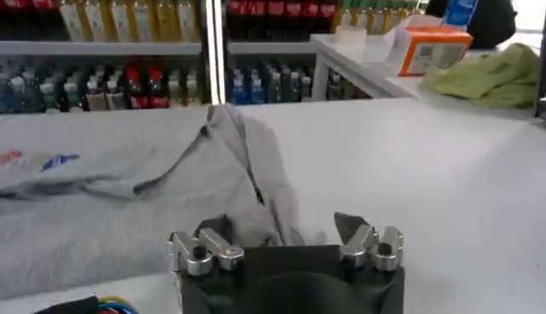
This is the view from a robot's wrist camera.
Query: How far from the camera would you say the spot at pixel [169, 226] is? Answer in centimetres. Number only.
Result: 22.2
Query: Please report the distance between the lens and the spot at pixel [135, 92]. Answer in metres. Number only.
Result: 1.072
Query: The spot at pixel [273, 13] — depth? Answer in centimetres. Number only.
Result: 105.8
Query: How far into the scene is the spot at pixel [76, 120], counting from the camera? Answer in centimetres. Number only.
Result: 35.3
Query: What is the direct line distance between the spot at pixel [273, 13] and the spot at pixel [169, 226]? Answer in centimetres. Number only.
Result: 103.8
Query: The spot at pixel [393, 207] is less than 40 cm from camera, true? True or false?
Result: True
